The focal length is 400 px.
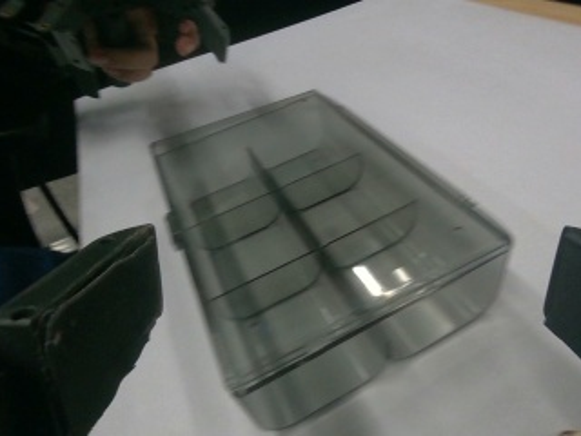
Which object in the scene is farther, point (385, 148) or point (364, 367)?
point (385, 148)

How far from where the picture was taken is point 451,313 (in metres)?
0.168

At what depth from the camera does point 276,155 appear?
0.300 m

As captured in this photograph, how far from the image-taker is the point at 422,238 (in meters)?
0.217

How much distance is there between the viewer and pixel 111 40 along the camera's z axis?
0.315 m

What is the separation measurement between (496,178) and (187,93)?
0.339 metres

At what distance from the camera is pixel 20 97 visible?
41.8 cm

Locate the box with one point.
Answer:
(322,246)

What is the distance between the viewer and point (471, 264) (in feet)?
0.498

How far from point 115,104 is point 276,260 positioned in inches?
13.45

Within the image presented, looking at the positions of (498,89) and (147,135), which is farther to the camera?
(147,135)

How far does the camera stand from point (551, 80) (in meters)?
0.318

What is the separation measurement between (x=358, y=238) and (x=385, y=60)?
0.895 ft

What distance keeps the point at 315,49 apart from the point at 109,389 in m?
0.463

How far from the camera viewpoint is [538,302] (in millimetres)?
182

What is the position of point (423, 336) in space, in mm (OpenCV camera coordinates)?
(62, 55, 180)

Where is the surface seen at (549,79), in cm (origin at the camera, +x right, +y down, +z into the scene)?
(22.0, -11.8, 32.1)
